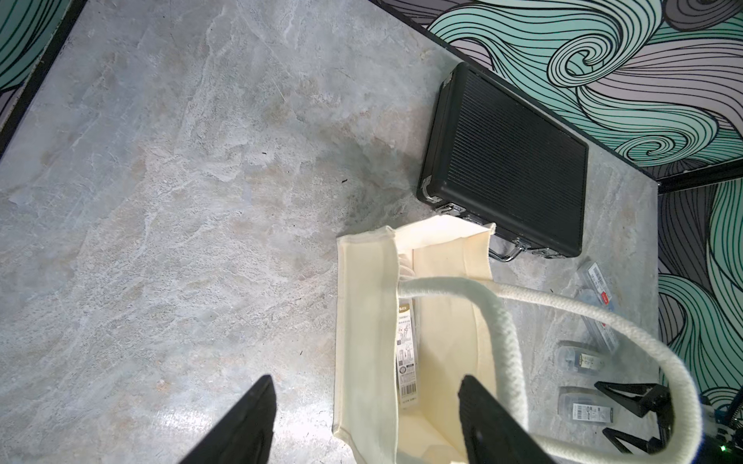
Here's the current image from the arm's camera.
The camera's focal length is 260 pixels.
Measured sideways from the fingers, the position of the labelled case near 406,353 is 0.050 meters right.
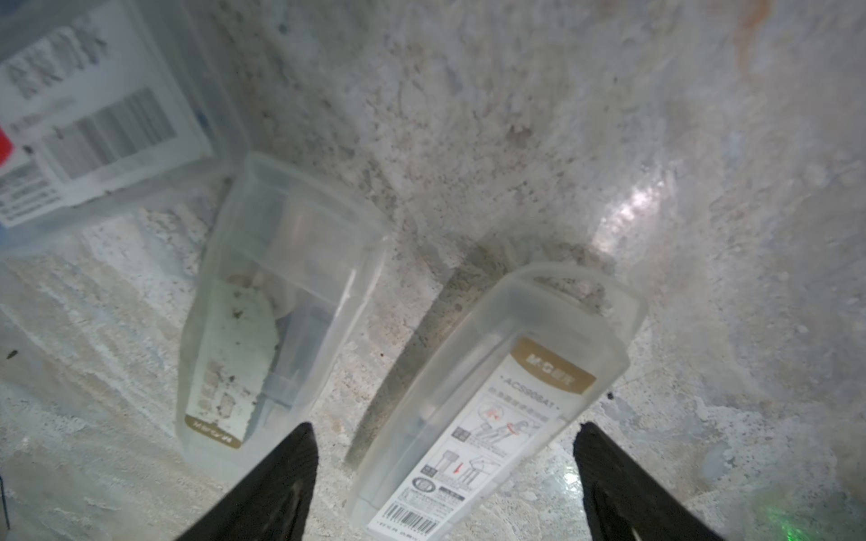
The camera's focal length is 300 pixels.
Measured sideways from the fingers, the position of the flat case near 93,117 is 0.081 meters left.
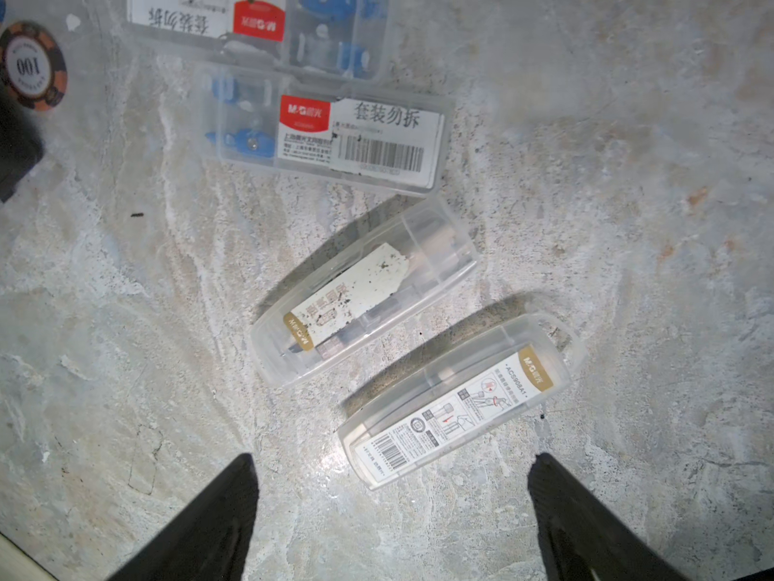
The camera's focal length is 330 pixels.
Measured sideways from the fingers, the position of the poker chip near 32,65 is 0.195 meters left.
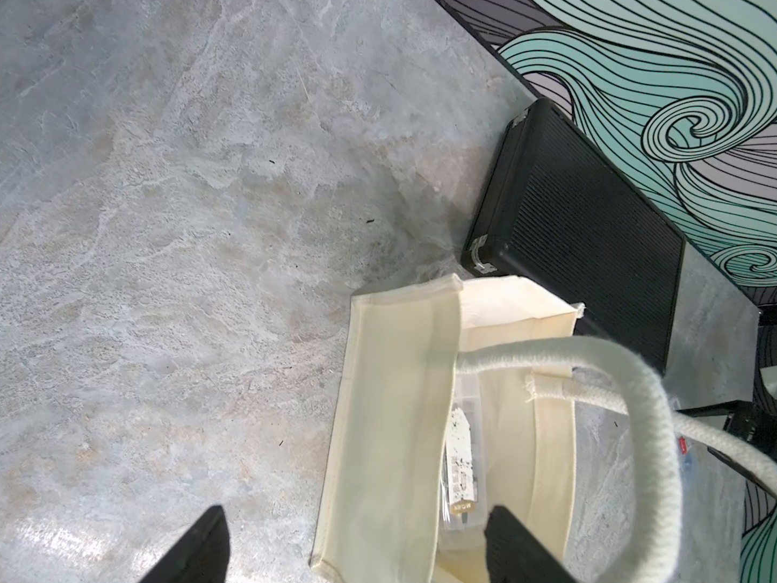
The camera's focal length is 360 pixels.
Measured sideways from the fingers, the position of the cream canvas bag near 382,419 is 0.020 meters right.
